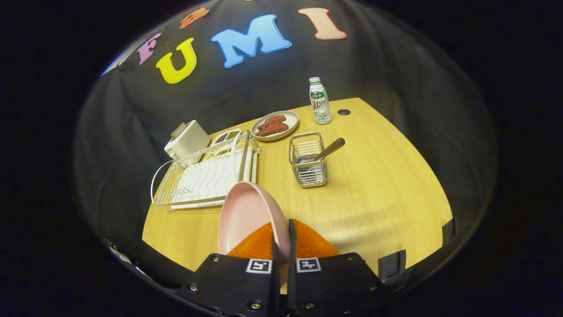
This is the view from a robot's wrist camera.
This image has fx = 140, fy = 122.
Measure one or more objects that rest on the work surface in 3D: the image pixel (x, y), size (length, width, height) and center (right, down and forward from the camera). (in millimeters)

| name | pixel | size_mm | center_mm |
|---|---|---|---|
| metal wire basket | [303, 147] | [234, 93, 76] | [68, -33, 375] |

